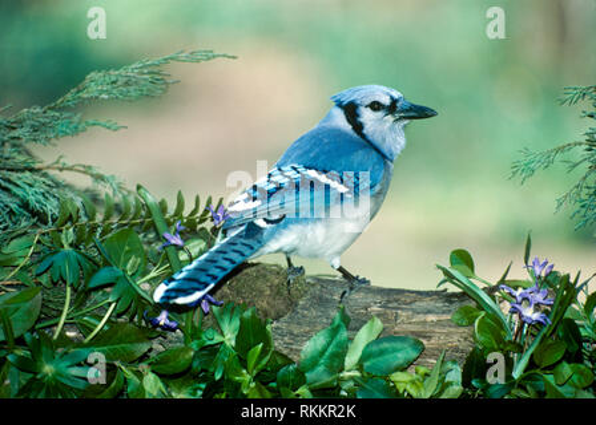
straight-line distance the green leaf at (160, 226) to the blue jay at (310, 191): 129 mm
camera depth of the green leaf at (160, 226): 698 mm
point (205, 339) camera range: 655 mm
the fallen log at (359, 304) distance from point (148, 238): 183 mm
